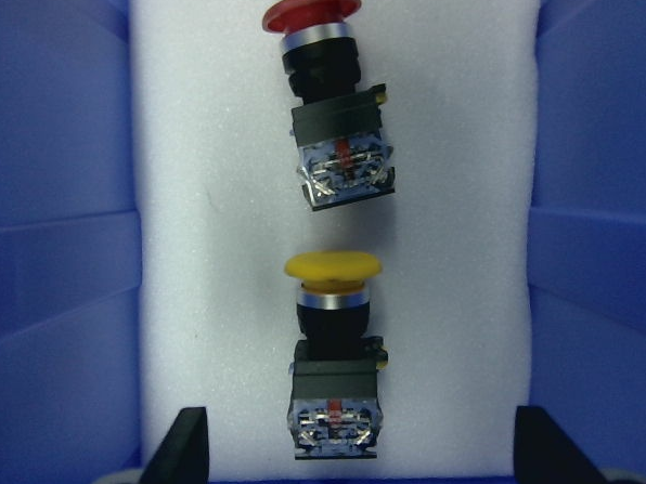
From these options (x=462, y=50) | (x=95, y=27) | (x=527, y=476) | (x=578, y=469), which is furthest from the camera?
(x=462, y=50)

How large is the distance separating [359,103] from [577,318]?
0.110 metres

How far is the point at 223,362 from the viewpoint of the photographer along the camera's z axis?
0.735 feet

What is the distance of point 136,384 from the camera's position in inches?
8.68

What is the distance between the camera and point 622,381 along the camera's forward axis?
153mm

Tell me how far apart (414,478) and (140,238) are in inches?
6.31

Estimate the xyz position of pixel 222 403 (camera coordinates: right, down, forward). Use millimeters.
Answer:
(-45, 72, 225)

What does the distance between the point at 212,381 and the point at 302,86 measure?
0.133m

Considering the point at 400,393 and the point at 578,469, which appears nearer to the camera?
the point at 578,469

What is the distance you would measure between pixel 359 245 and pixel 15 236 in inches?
5.03

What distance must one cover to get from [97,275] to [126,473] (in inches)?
3.34

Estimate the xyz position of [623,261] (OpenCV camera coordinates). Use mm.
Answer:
(90, 6, 149)

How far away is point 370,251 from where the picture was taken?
0.218m

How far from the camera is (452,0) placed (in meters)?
0.206

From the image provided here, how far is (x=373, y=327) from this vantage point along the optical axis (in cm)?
22.1

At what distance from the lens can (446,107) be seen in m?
0.211

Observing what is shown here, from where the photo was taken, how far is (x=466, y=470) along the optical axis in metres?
0.222

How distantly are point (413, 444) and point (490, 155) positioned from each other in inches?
5.14

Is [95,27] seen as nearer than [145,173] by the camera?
Yes

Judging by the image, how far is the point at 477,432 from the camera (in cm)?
22.1

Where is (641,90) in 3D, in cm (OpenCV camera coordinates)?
(9.1, -4.3, 14.2)

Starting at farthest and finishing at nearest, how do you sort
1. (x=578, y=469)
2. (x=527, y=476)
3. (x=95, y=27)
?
(x=95, y=27) → (x=527, y=476) → (x=578, y=469)

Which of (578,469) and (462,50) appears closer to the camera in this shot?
(578,469)
